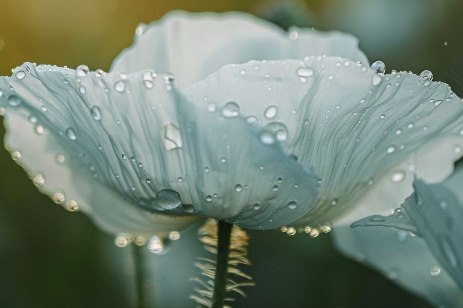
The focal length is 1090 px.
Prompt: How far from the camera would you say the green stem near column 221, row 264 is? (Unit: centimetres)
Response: 19.4 centimetres

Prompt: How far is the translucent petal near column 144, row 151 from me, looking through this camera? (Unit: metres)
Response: 0.191 metres

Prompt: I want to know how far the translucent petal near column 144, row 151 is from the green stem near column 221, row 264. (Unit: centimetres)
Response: 2.5 centimetres

